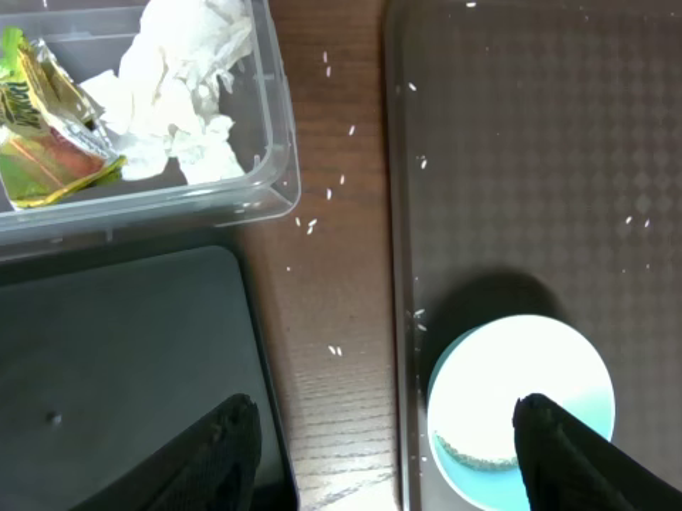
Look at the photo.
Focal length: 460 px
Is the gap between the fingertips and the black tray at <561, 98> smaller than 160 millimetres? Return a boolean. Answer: false
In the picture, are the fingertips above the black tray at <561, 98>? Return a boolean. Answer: false
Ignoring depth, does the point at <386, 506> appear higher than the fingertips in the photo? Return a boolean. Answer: false
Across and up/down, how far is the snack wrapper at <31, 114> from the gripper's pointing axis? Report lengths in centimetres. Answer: left: 18.9, up: 3.3
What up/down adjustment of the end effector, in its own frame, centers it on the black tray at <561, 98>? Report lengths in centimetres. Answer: up: 2.8
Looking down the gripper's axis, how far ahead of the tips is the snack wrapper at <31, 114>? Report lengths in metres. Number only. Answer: 0.182
